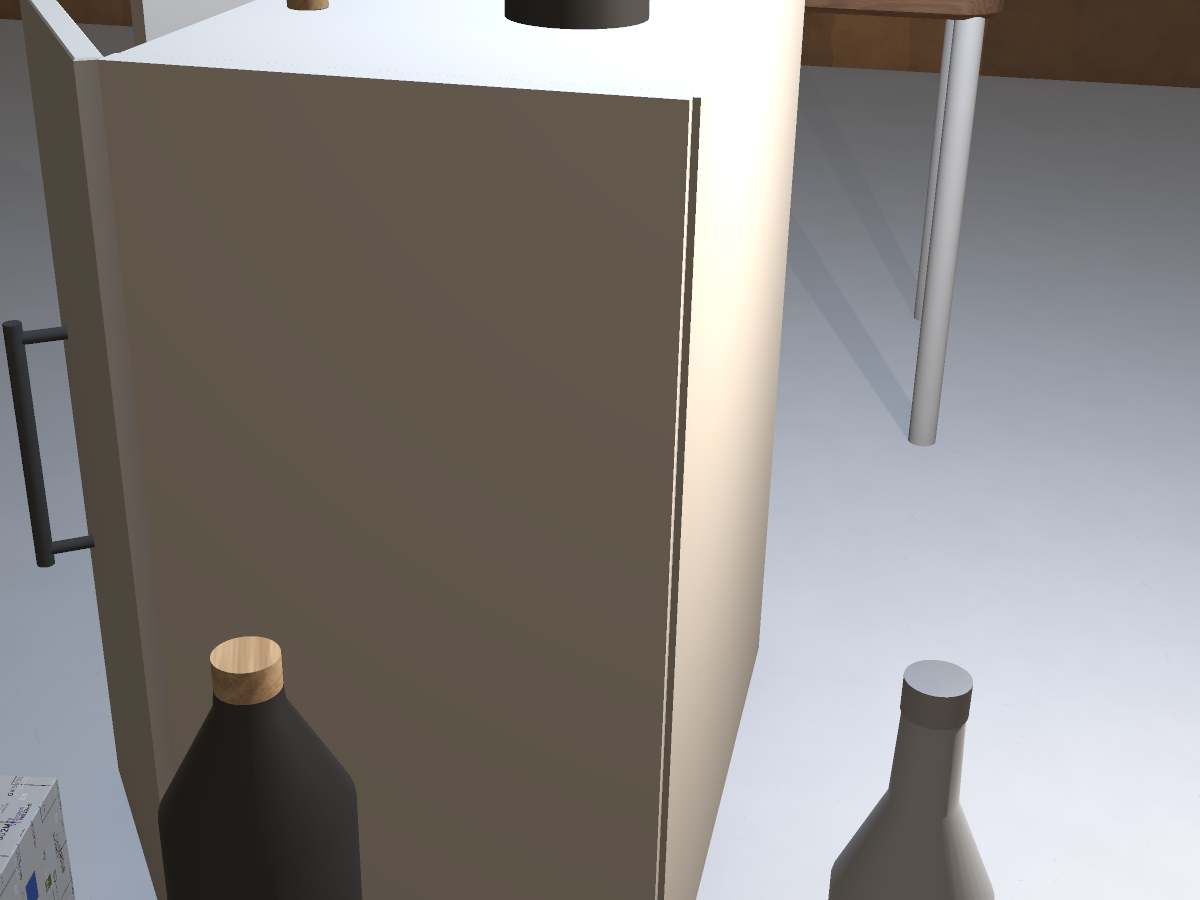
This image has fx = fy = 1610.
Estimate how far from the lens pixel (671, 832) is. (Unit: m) 0.852 m.
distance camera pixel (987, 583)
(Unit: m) 1.396 m.
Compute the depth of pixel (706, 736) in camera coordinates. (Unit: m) 0.973 m.
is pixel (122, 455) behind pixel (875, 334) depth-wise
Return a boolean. False
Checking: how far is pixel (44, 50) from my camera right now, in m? 0.825 m.
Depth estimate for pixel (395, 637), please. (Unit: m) 0.810 m.
